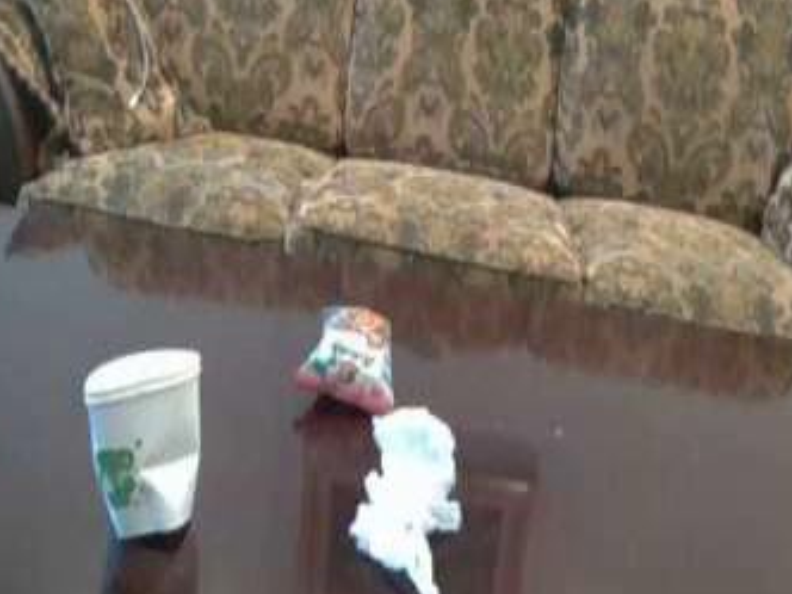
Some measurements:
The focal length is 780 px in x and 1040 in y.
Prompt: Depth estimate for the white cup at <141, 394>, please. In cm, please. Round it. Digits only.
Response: 48

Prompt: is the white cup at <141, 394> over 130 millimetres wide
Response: No.

